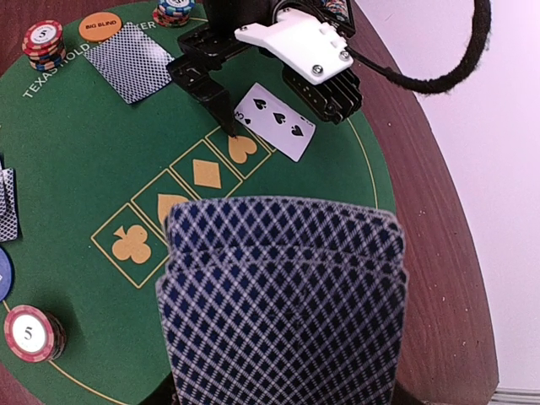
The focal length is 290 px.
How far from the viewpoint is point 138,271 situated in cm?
20.2

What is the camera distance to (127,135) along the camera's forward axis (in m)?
0.225

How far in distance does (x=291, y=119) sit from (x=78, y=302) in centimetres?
27.4

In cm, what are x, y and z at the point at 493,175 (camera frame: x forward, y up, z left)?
(39.8, 4.2, -38.2)

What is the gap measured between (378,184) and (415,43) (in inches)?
12.90

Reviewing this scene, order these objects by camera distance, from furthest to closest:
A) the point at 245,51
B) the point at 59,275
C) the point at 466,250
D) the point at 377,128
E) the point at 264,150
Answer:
1. the point at 466,250
2. the point at 377,128
3. the point at 245,51
4. the point at 264,150
5. the point at 59,275

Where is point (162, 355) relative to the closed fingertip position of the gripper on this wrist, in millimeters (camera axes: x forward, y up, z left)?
(99, -67, 89)

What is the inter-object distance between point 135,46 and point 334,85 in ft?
0.713

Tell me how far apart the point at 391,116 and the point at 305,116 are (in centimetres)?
17.7

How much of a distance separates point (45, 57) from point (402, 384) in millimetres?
534

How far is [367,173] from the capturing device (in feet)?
1.131

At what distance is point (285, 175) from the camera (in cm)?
28.8

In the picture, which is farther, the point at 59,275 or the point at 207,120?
the point at 207,120

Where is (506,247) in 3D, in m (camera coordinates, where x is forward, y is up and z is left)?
(0.396, -0.086, -0.422)

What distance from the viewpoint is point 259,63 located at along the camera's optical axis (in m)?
0.317

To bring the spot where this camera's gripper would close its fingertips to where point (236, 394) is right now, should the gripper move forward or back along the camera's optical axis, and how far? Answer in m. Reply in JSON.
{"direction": "back", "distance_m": 0.037}

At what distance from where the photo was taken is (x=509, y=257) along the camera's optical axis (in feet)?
1.290

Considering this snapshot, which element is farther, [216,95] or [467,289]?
[467,289]

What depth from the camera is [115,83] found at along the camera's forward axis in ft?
0.742

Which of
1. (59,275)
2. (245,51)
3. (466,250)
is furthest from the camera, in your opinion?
(466,250)

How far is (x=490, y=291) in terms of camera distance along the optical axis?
431mm

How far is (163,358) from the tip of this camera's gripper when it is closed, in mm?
149

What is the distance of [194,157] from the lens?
9.81 inches

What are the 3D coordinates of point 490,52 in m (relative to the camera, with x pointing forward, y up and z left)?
(0.335, 0.243, -0.357)

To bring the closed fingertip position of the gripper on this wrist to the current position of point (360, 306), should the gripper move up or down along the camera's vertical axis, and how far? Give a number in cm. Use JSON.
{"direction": "up", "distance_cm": 3.3}

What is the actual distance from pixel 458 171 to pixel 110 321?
22.06 inches

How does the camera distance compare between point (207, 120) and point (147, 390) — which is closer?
point (147, 390)
